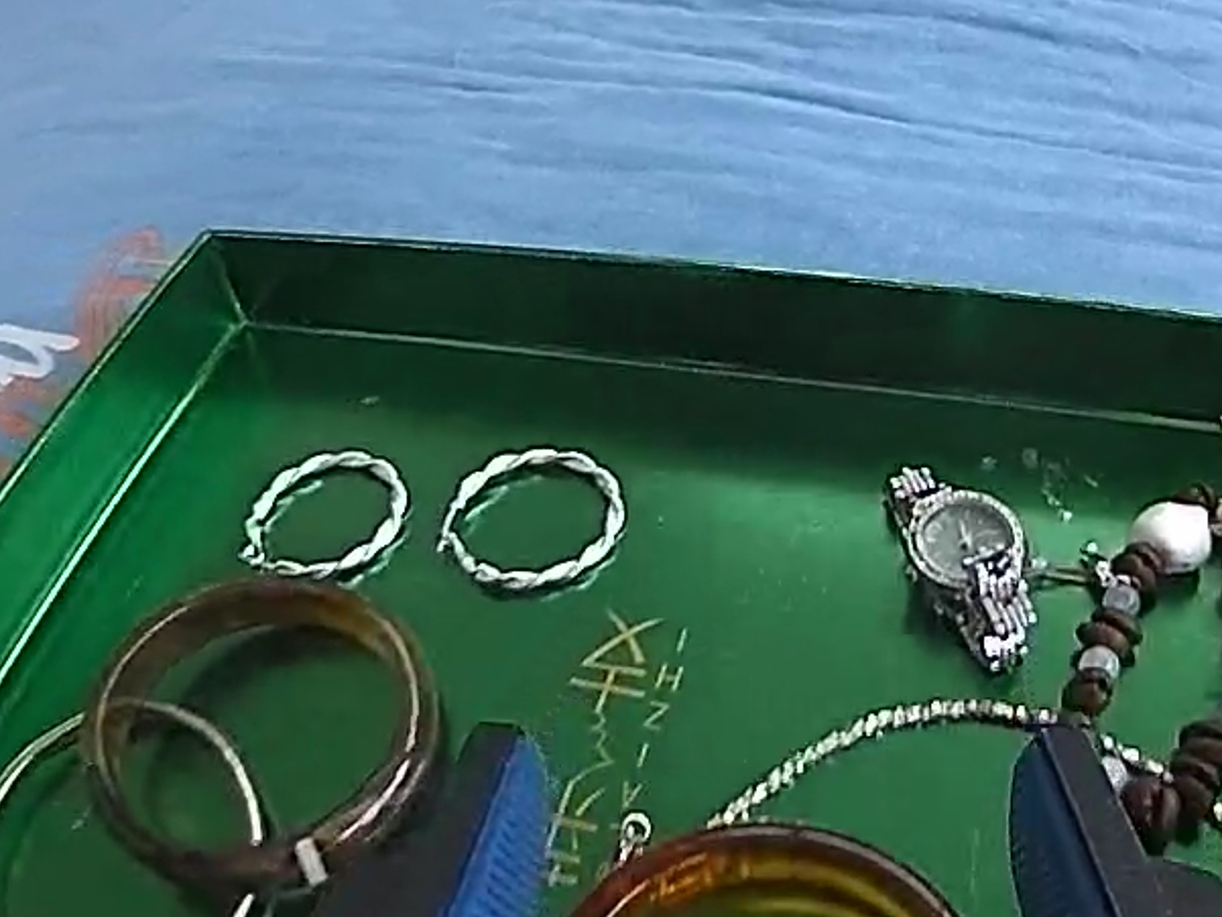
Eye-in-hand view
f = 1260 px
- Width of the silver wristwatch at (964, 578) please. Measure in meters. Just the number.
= 0.024
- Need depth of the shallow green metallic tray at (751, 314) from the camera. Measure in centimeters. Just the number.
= 29.7
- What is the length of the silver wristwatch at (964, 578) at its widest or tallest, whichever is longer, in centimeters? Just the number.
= 4.3
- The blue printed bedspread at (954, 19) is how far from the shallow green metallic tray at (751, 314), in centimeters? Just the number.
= 21.8
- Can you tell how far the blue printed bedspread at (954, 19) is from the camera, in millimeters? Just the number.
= 457
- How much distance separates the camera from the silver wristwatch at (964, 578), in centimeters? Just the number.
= 24.4
